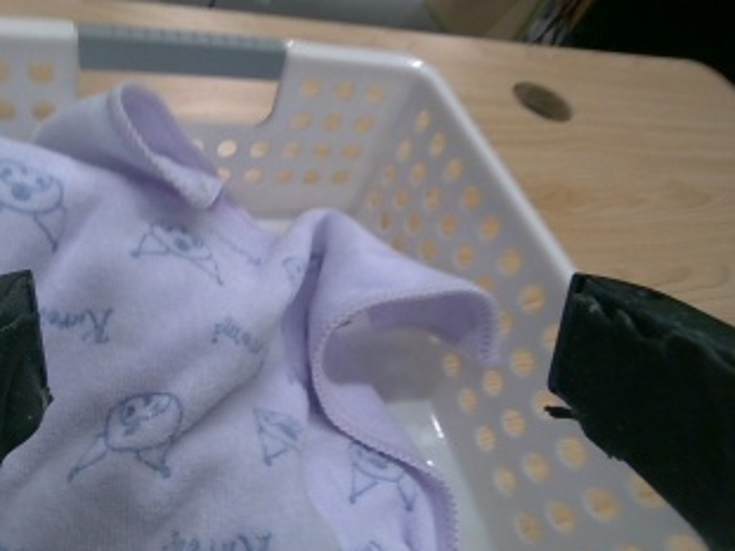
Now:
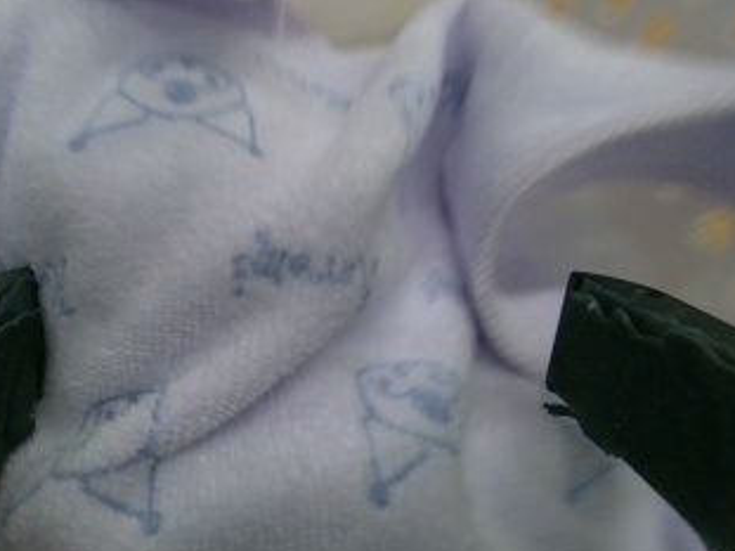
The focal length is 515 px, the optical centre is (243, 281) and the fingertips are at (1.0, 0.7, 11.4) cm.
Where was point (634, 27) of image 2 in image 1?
[414, 247]
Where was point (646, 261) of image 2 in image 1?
[420, 376]
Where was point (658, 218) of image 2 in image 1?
[429, 352]
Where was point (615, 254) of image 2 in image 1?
[405, 370]
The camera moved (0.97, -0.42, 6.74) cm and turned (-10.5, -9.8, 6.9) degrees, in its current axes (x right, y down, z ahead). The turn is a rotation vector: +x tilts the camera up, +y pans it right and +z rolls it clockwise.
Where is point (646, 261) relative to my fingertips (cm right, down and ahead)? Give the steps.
In image 1: (420, 376)
Lens distortion: small
Without the rotation = (420, 376) rotated by (10.5, 9.8, -6.9) degrees = (528, 255)
Shift in x = 528 − 646 = -118 px
Pixels from centre = 528 − 243 = 285 px
Depth = (focal length × move right − pixels from centre × move ahead) / shift = (515 × 0.97 − 285 × 6.74) / (-118) = (499.55 − 1920.9) / (-118) = -1421.35 / (-118) = 12.0 cm
Right of the camera = (x − centre x) × depth / focal length = (646 − 243) × 12.0 / 515 = 9.4 cm
Down from the camera = (y − centre y) × depth / focal length = (261 − 281) × 12.0 / 515 = -0.5 cm
Offset = (right, down, depth) − fingertips = (9.4, -0.5, 12.0) − (1.0, 0.7, 11.4) = (8.4, -1.2, 0.6) cm
Between the fingers? no
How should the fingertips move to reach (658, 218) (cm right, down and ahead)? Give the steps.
In image 1: (429, 352)
Lens distortion: small
Without the rotation = (429, 352) rotated by (10.5, 9.8, -6.9) degrees = (537, 229)
Shift in x = 537 − 658 = -121 px
Pixels from centre = 537 − 243 = 294 px
Depth = (focal length × move right − pixels from centre × move ahead) / shift = (515 × 0.97 − 294 × 6.74) / (-121) = (499.55 − 1981.56) / (-121) = -1482.01 / (-121) = 12.2 cm
Right of the camera = (x − centre x) × depth / focal length = (658 − 243) × 12.2 / 515 = 9.8 cm
Down from the camera = (y − centre y) × depth / focal length = (218 − 281) × 12.2 / 515 = -1.5 cm
Offset = (right, down, depth) − fingertips = (9.8, -1.5, 12.2) − (1.0, 0.7, 11.4) = (8.8, -2.2, 0.8) cm
Between the fingers? no
